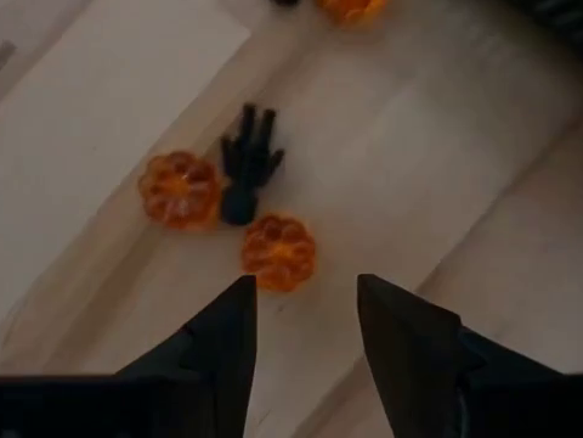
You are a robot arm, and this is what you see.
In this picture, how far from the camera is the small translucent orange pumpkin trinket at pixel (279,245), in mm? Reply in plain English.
Roughly 118 millimetres.
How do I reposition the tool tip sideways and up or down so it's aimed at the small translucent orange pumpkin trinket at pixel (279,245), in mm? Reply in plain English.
10 millimetres left and 9 millimetres up, roughly.
